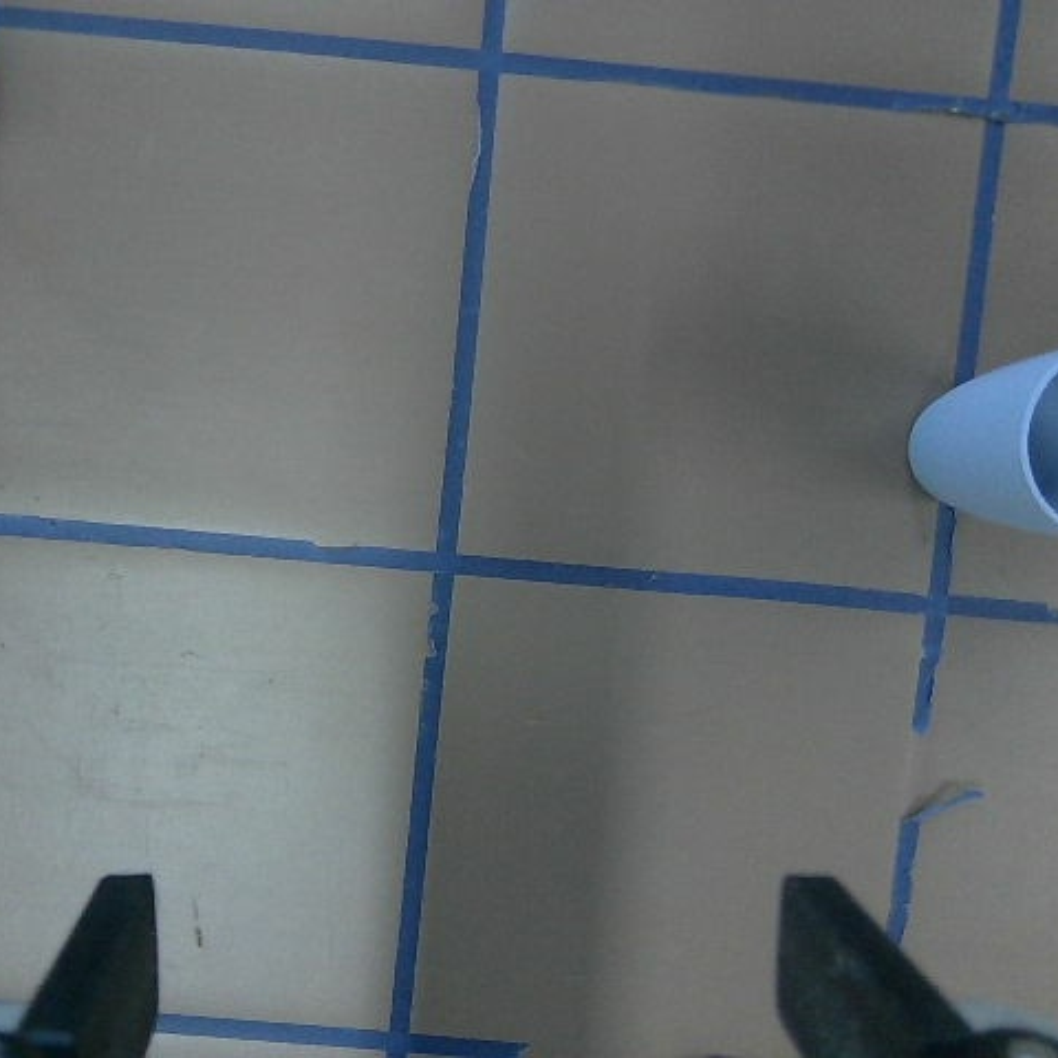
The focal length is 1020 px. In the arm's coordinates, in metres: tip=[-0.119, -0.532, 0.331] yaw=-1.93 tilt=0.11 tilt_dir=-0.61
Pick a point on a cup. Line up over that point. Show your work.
Cup: pixel (995, 446)
Spot straight below the gripper: (393, 647)
Error right in the image ≈ 0.240 m
Error up in the image ≈ 0.086 m
Image right, in the arm's axes = (cos(yaw), sin(yaw)) = (cos(-1.93), sin(-1.93)) = (-0.352, -0.936)
Image up, in the arm's axes = (-sin(yaw), cos(yaw)) = (0.936, -0.352)
Move = error right * image right + error up * image up = 0.240 * (-0.352, -0.936) + 0.086 * (0.936, -0.352) = (-0.004, -0.255) m
New position = tip + move = (-0.119, -0.532) + (-0.004, -0.255) = (-0.123, -0.787) m
Distance to move = sqrt((-0.004)^2 + (-0.255)^2) = 0.255 m
Lined up before the move (within 0.02 m)? 0.255 >= 0.02, so no
